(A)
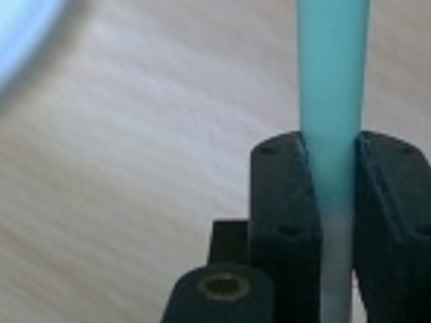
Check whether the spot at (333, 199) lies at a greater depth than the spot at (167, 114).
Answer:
No.
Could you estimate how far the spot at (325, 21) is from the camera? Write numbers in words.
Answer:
Nine centimetres.
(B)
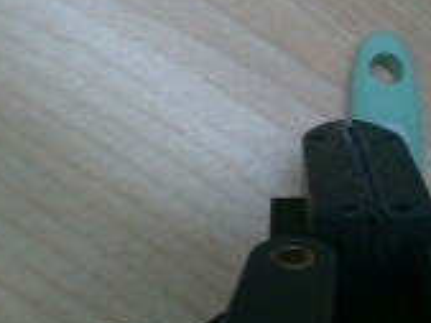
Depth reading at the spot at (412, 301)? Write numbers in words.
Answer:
Eight centimetres.
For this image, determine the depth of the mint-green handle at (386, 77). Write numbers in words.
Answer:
Twelve centimetres.
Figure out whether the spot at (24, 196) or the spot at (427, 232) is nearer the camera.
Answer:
The spot at (427, 232).
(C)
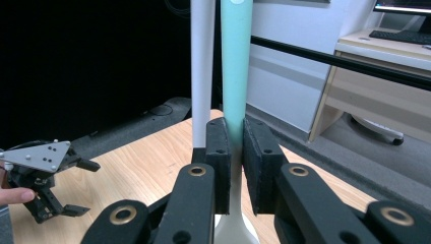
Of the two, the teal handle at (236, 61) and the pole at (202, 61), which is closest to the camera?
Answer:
The teal handle.
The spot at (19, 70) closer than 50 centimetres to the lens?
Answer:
No.
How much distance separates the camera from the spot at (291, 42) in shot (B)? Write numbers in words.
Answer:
Twelve centimetres.
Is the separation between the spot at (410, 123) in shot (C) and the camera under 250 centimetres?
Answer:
Yes.
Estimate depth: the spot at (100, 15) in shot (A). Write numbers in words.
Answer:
Twenty-three centimetres.
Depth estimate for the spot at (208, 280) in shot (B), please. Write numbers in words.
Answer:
Eleven centimetres.
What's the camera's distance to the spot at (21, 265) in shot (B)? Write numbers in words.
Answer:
Twelve centimetres.
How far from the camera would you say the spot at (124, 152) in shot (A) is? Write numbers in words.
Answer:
Twenty-two centimetres.
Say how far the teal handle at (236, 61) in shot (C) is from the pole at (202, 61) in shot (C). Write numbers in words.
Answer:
Eleven centimetres.
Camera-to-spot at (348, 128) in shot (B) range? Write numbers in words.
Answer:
Ten centimetres.
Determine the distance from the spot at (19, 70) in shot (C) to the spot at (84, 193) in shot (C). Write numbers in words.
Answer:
One hundred eight centimetres.
